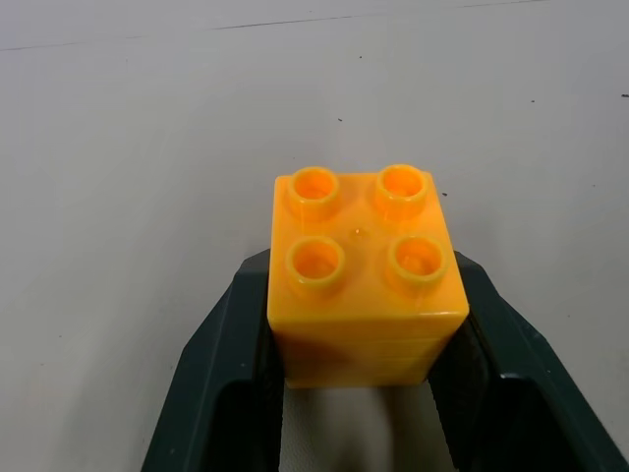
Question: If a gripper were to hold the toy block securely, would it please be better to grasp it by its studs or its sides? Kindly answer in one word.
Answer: Sides

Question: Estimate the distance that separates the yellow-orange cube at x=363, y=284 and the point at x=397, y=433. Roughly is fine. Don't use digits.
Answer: Four centimetres

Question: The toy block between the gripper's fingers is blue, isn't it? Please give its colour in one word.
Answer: Orange

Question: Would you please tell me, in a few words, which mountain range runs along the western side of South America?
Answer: The Andes

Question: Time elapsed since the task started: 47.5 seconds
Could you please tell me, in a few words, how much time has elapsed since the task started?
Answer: 47.5 seconds

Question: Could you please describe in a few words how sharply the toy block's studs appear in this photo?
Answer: Reasonably sharp and clear

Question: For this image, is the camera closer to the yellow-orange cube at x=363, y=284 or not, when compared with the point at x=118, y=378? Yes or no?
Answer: Yes

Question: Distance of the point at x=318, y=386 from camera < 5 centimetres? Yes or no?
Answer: No

